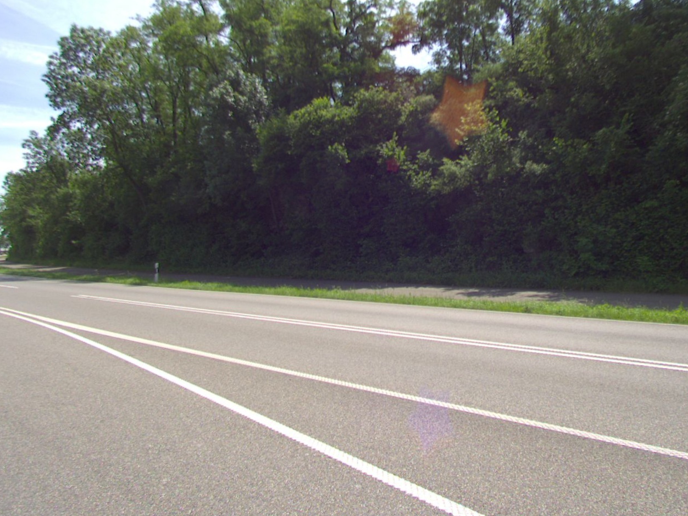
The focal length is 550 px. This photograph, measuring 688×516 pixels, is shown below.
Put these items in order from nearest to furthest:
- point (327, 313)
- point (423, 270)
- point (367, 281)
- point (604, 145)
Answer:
1. point (327, 313)
2. point (604, 145)
3. point (423, 270)
4. point (367, 281)

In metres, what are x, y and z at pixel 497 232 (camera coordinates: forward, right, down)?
(22.14, 6.32, -1.02)

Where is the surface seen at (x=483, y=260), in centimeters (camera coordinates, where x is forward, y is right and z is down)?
(2219, 575, 8)

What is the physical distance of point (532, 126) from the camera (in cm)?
2259

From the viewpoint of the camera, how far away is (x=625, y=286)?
17393 mm

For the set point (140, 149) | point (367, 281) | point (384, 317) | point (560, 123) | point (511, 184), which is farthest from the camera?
point (140, 149)

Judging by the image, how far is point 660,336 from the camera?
8.43m

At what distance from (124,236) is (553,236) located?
1673 inches

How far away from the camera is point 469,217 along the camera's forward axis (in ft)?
74.0

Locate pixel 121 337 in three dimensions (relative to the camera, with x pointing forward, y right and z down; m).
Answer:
(10.04, -3.92, 1.36)

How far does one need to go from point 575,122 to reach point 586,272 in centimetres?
575

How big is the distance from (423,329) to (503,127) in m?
13.9

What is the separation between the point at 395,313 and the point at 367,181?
14.6 m

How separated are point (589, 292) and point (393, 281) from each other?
8772mm

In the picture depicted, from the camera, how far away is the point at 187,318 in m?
12.8

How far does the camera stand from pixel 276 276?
1208 inches

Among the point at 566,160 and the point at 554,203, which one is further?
the point at 554,203

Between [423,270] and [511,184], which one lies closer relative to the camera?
[511,184]

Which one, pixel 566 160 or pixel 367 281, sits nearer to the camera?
pixel 566 160

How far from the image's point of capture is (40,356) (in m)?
8.35

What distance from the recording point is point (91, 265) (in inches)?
2068

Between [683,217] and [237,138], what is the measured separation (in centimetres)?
2250

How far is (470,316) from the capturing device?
1165cm
